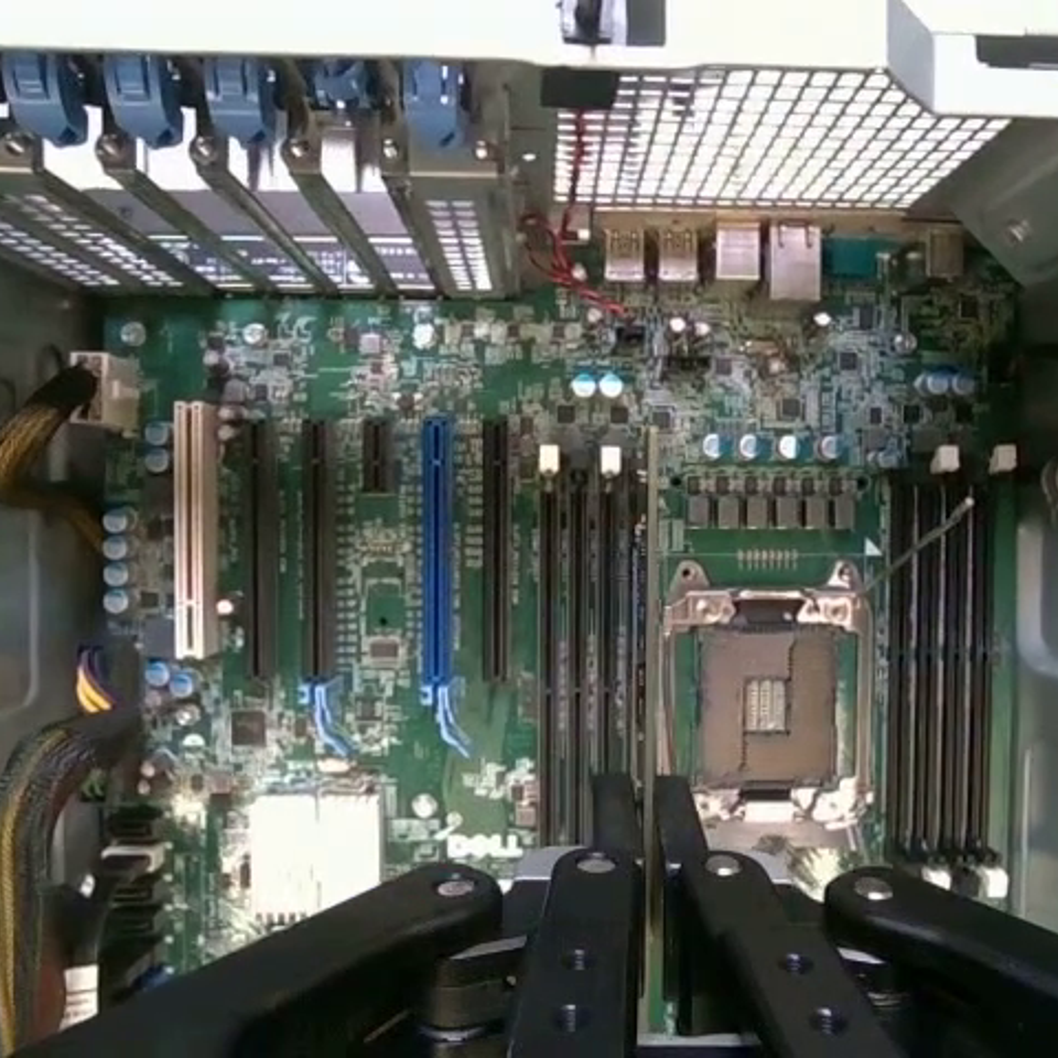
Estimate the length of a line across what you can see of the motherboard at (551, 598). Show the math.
Physical size ≈ 30.3 cm
Opposite edges: (114, 638), (970, 561)
Size in the image = √((970 − 114)² + (638 − 561)²) = 859 px
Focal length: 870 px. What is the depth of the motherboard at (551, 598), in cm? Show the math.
Depth = focal length × physical size / size in the image = 870 × 30.3 / 859 = 30.7 cm
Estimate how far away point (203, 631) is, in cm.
28.9
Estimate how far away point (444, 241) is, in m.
0.238
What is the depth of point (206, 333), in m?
0.301
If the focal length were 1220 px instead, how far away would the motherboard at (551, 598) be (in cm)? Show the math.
Depth = focal length × physical size / size in the image = 1220 × 30.3 / 859 = 43.0 cm
